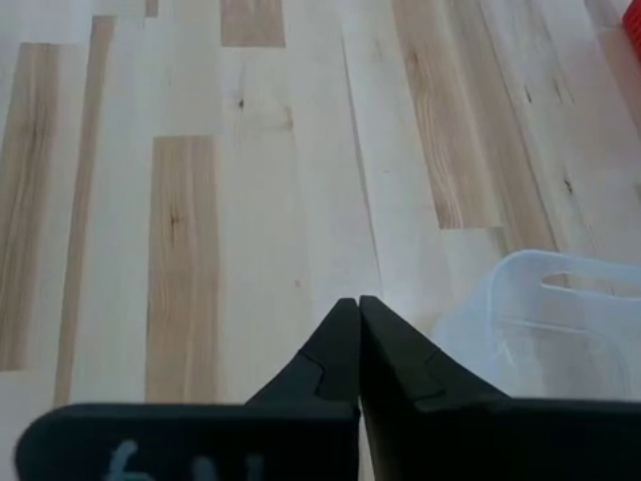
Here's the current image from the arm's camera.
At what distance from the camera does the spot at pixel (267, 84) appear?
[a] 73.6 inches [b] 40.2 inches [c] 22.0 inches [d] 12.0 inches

d

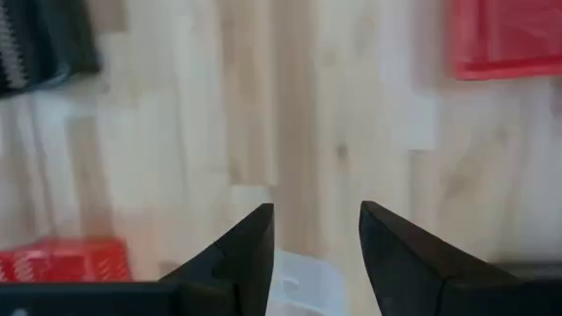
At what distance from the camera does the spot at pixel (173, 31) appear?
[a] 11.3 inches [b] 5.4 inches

a

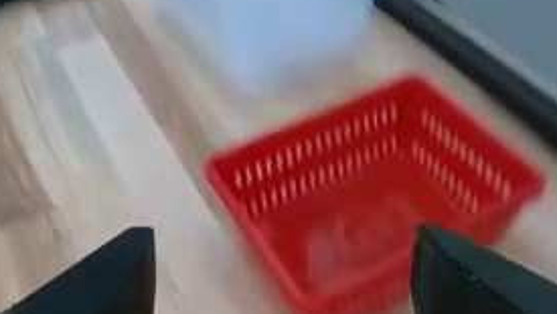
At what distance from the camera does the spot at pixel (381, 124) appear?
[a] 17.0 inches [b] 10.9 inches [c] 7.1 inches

a

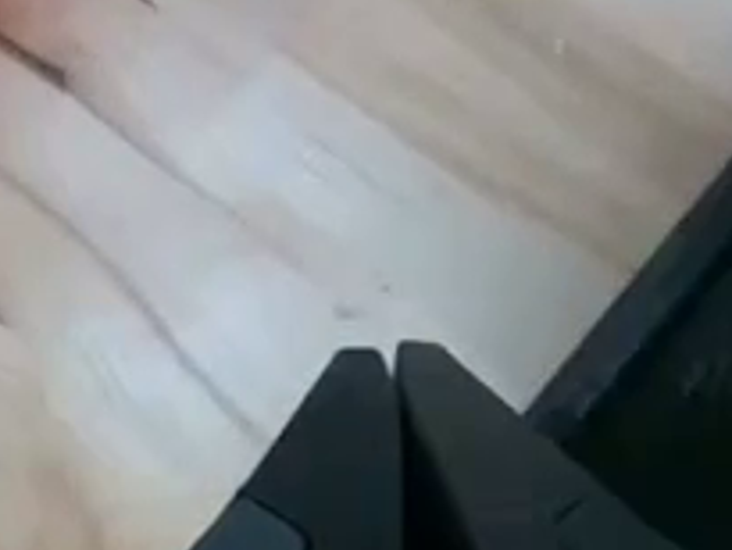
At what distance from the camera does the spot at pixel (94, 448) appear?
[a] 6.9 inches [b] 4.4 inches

a

